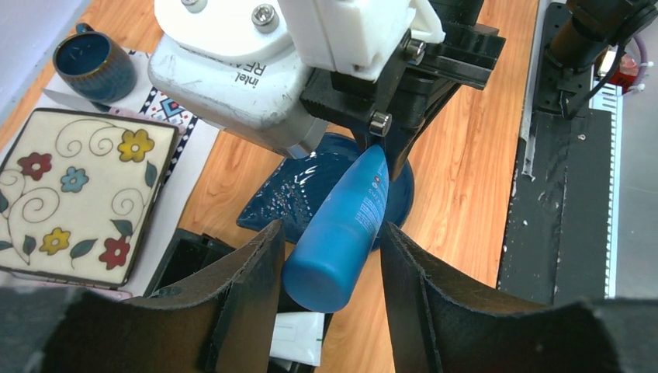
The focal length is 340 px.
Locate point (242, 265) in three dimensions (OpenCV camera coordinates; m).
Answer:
(-0.026, 0.021, 0.094)

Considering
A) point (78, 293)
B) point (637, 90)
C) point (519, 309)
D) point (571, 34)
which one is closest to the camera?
point (78, 293)

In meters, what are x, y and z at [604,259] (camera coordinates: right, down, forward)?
(0.321, 0.084, 0.395)

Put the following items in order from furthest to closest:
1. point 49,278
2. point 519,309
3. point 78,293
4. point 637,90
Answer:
point 637,90 → point 49,278 → point 519,309 → point 78,293

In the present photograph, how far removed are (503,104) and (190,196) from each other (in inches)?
17.66

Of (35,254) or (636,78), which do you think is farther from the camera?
(636,78)

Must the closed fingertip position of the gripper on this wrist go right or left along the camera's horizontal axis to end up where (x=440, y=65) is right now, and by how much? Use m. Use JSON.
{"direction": "right", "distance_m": 0.036}

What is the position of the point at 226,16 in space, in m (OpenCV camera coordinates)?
(-0.023, -0.037, 0.072)

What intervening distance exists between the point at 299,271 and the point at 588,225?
17.05 inches

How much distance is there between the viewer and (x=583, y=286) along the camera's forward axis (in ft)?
1.266

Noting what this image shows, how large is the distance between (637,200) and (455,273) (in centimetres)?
47.8

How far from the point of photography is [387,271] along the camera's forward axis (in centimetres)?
12.8

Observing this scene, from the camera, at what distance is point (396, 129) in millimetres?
161

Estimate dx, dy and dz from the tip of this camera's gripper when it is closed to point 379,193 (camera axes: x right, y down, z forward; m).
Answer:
(0.023, -0.016, 0.017)

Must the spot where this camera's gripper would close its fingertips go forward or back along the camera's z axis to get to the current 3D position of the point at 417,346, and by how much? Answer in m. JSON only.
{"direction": "back", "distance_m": 0.064}

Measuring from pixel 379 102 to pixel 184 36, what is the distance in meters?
0.046

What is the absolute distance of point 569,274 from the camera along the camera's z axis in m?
0.390

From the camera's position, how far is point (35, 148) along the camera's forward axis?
0.443 m

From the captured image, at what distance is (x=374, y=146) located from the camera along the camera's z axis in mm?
190

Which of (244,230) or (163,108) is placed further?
(163,108)

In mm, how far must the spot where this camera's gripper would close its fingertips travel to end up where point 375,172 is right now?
41

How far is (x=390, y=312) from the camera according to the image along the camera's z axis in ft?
0.395

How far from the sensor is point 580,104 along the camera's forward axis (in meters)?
0.451

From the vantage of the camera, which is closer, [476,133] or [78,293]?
[78,293]

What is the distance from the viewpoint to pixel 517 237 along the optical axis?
409 mm

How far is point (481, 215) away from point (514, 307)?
389mm

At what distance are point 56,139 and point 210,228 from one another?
0.252 meters
